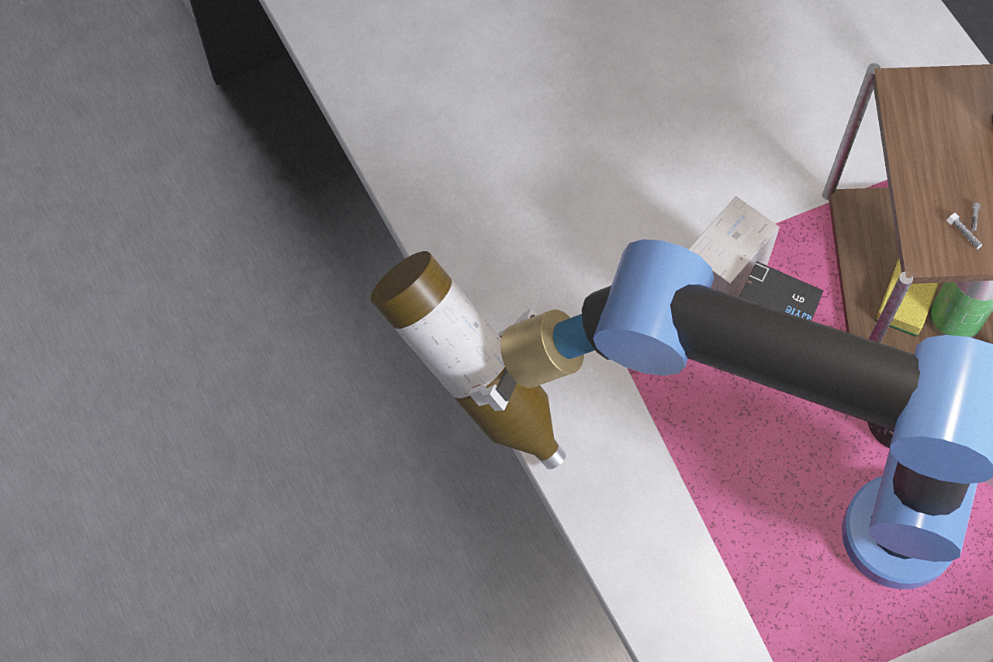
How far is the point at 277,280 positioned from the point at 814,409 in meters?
1.353

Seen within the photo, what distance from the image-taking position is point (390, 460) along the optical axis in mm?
3028

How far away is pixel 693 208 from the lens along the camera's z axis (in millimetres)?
2221

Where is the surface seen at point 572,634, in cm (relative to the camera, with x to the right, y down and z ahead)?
(13.1, 52.2, 289.9)

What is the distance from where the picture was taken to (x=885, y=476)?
1.904 metres

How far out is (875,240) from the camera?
85.94 inches

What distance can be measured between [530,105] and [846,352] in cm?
73.6

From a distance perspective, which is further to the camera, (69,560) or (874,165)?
(69,560)

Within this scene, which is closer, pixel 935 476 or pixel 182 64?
pixel 935 476

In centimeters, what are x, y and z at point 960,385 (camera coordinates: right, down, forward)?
(44.9, 5.3, 163.4)

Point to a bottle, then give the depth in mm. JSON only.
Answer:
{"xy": [463, 353], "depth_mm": 1945}

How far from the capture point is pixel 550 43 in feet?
7.630

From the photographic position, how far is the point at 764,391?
2.117 meters

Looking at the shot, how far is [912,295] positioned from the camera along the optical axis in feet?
6.951

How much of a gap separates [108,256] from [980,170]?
1825 mm

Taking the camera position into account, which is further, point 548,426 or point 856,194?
point 856,194

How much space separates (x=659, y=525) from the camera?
2.048m

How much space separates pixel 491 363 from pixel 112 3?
1799mm
